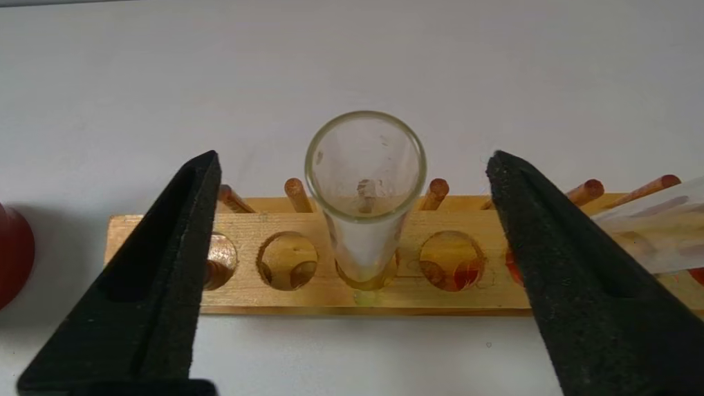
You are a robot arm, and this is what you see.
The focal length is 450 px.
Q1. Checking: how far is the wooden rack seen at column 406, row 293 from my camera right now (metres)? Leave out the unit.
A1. 0.164

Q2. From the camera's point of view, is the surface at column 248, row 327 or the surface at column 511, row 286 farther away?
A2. surface at column 248, row 327

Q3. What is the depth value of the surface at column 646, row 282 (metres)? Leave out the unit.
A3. 0.082

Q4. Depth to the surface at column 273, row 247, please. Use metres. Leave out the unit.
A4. 0.172

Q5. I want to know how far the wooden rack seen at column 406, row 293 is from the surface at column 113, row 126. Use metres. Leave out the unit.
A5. 0.232

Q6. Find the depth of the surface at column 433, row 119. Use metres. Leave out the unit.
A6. 0.280

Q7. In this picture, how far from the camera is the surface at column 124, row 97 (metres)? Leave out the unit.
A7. 0.292

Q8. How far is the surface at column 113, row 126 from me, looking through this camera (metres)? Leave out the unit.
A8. 0.286

